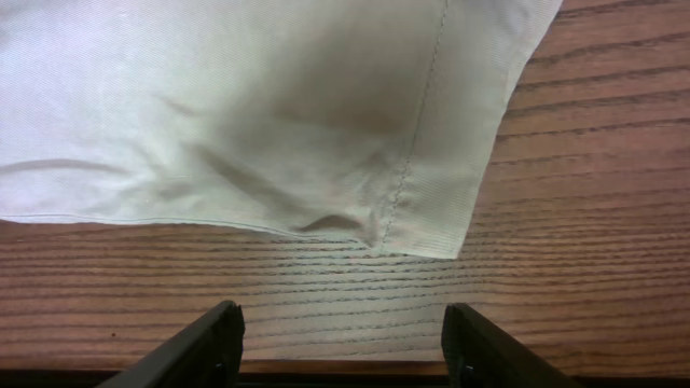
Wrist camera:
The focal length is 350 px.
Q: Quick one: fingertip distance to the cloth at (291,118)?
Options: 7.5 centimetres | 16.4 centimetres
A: 7.5 centimetres
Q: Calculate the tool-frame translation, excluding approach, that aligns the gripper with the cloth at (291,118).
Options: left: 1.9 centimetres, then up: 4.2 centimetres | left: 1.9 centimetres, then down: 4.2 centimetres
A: left: 1.9 centimetres, then up: 4.2 centimetres
